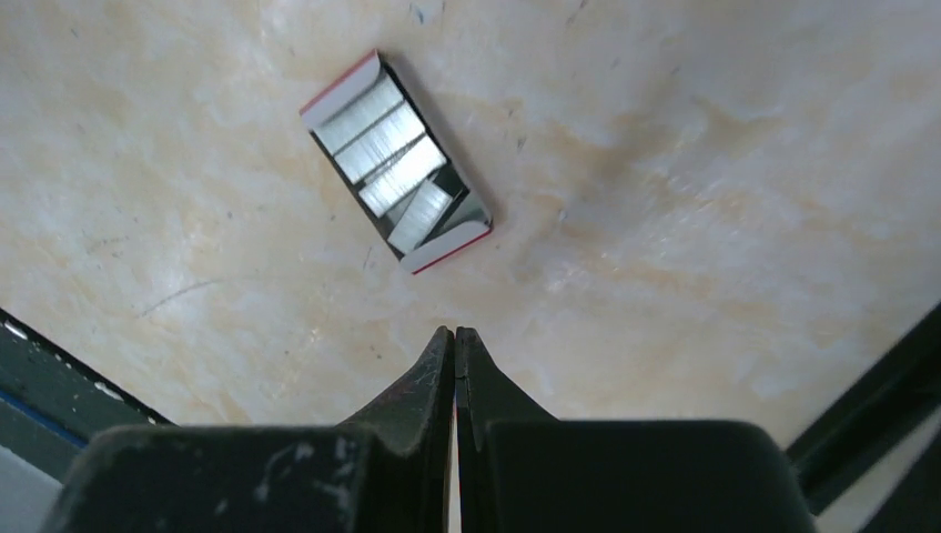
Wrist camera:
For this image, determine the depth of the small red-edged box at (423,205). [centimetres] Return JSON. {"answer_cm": 17.7}
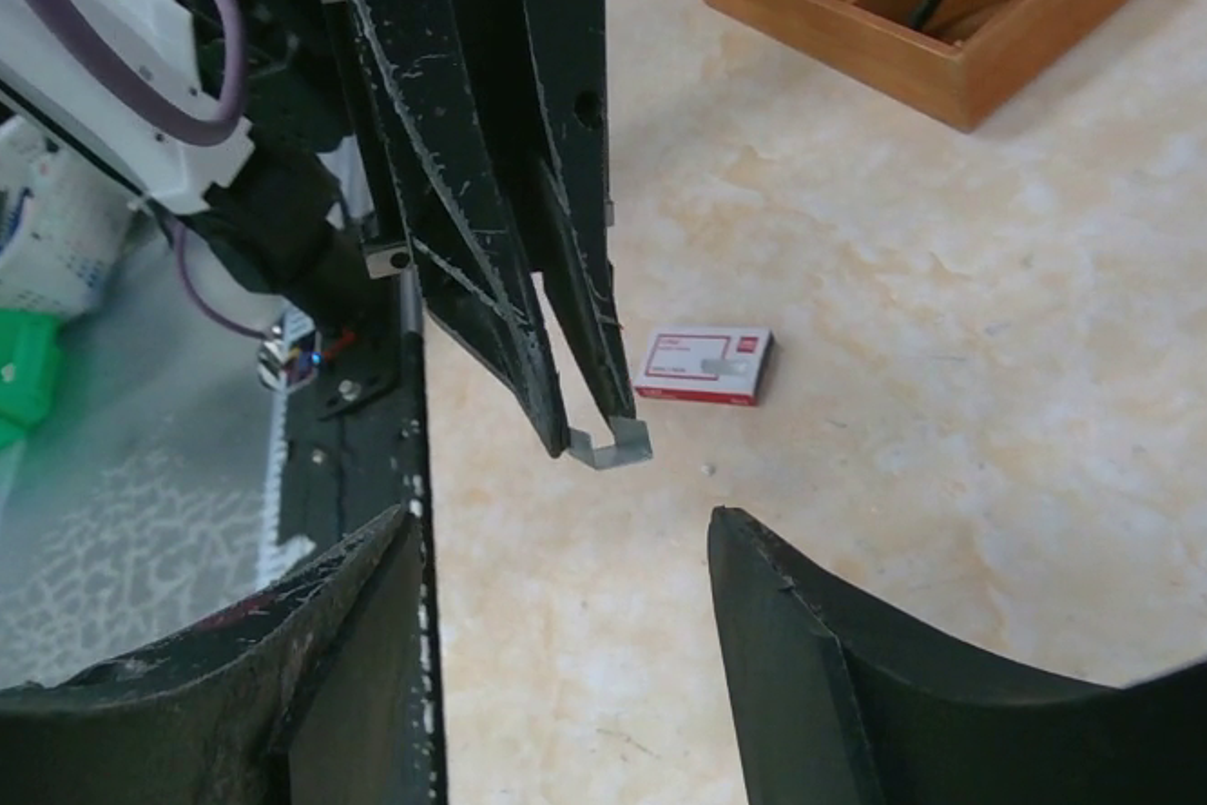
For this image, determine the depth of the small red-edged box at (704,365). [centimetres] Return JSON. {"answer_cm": 40.5}
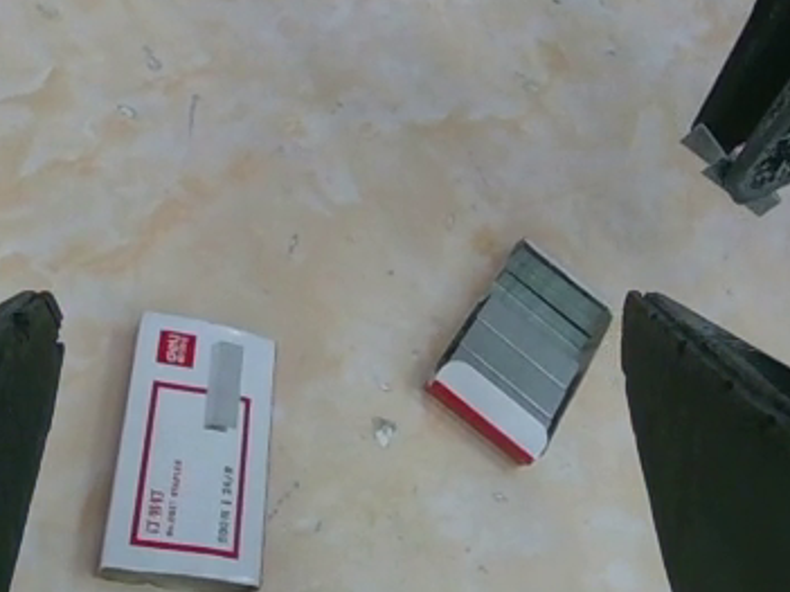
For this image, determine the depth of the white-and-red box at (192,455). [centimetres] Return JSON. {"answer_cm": 24.5}
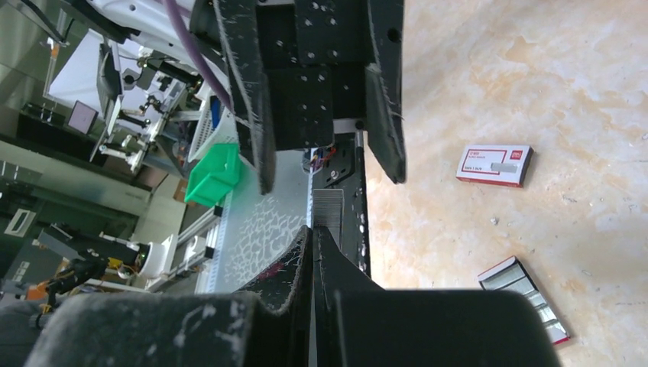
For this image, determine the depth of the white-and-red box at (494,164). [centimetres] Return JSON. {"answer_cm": 33.1}
